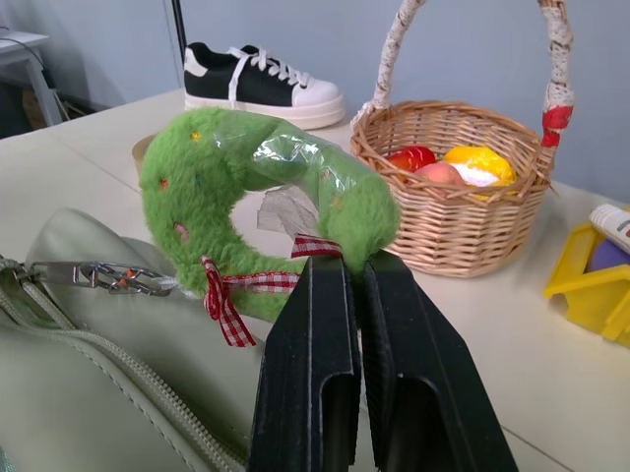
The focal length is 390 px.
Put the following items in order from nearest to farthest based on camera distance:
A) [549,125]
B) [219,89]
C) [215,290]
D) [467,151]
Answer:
1. [215,290]
2. [549,125]
3. [467,151]
4. [219,89]

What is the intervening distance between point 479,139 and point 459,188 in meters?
0.17

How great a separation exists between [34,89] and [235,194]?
4.731ft

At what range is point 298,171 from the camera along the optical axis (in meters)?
0.11

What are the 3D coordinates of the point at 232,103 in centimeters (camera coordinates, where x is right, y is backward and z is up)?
(-12.2, -58.9, 19.7)

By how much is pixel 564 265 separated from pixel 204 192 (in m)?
0.35

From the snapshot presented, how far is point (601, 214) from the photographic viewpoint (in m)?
0.34

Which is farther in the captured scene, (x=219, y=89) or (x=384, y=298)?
(x=219, y=89)

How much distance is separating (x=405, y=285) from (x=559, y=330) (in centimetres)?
32.5

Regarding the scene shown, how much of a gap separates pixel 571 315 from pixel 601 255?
0.194 ft

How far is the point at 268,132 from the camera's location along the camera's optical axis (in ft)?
0.36

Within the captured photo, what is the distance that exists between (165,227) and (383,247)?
61 millimetres

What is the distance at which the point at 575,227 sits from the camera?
394 millimetres

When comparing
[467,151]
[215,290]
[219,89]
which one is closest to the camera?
[215,290]

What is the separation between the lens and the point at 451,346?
0.06m

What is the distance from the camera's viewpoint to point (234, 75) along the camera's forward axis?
0.58 meters

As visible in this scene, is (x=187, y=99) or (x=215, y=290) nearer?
(x=215, y=290)

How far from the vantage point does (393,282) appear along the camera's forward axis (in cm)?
7.5

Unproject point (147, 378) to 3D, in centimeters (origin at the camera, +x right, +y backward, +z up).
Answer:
(-4.5, -10.4, -3.9)

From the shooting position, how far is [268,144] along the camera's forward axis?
109mm

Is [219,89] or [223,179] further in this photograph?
[219,89]

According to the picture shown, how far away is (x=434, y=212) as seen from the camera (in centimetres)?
32.8

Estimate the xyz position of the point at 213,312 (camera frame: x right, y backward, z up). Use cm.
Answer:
(-2.8, -10.8, -2.2)
